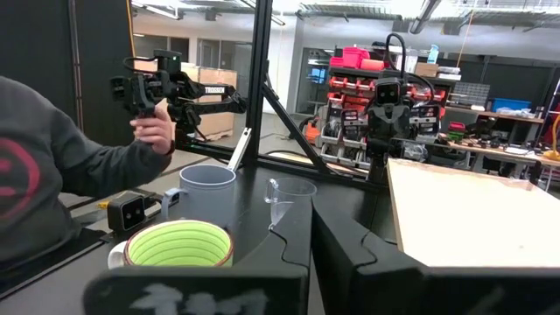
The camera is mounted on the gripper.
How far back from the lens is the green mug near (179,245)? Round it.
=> 28 centimeters.
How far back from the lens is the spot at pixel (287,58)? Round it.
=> 421 centimeters.
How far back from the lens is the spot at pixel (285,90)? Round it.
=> 429 centimeters.
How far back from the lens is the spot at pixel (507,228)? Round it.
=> 28 centimeters.
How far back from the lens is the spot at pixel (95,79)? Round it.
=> 206 centimeters.
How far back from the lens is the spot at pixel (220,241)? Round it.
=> 28 centimeters.
